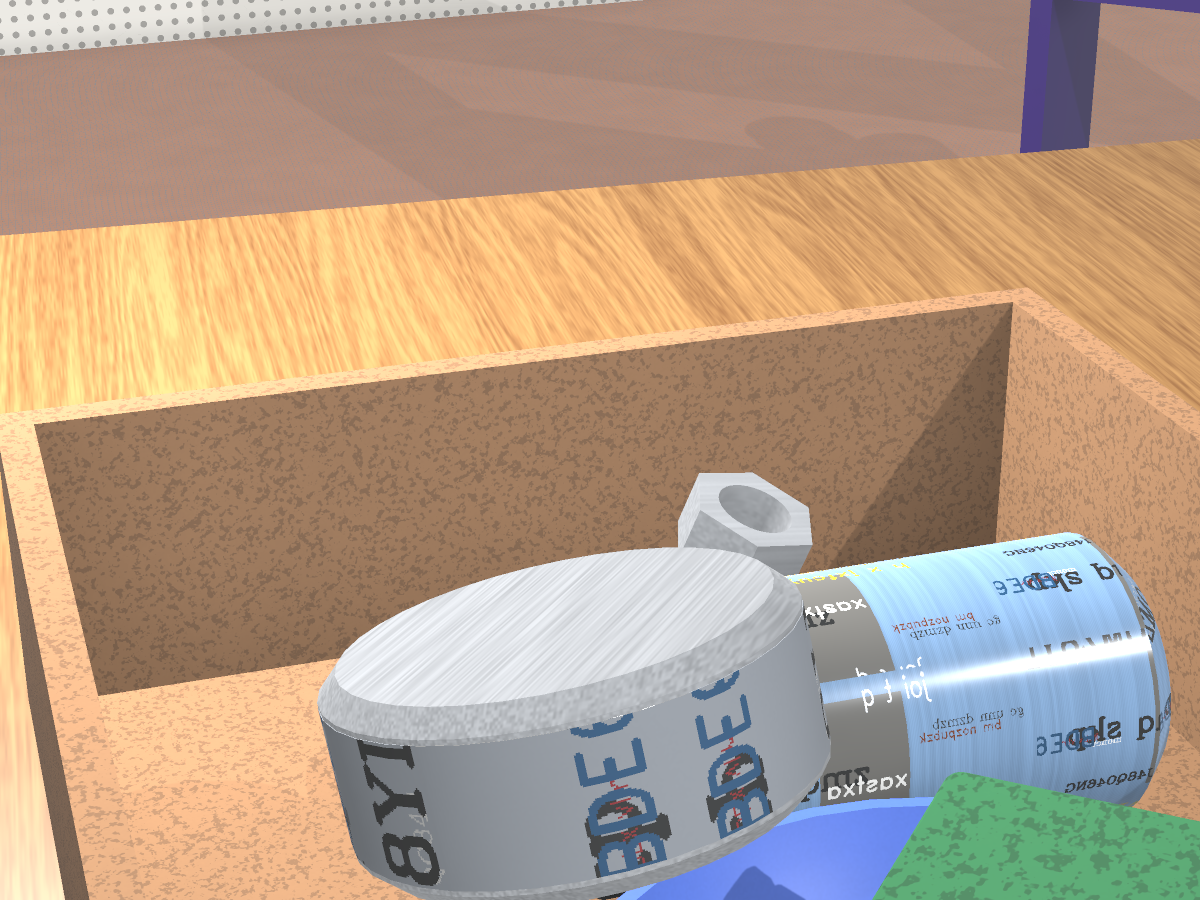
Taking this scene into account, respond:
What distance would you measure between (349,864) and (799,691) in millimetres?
145

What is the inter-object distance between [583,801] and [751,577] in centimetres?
5.8

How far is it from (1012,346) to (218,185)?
2546mm

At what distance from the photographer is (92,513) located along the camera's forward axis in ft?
1.762

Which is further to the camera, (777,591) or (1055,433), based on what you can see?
(1055,433)

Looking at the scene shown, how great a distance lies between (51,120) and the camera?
3.322 metres

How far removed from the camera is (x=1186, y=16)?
3.829 metres

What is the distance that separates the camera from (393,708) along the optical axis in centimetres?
37.3

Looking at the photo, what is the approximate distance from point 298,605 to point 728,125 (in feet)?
9.100

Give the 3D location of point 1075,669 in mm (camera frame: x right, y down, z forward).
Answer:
(96, 44, 469)

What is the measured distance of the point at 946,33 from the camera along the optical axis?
373.8cm

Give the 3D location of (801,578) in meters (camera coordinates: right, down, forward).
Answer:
(0.042, 0.026, 0.480)

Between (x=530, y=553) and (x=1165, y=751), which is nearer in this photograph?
(x=1165, y=751)

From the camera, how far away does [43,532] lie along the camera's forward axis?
47.5 centimetres

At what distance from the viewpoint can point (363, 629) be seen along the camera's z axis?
1.873 ft

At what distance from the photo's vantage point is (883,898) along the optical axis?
393 mm

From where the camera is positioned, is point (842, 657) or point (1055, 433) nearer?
point (842, 657)

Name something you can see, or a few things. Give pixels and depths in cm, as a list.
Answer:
- nut (746, 520): 51.4 cm
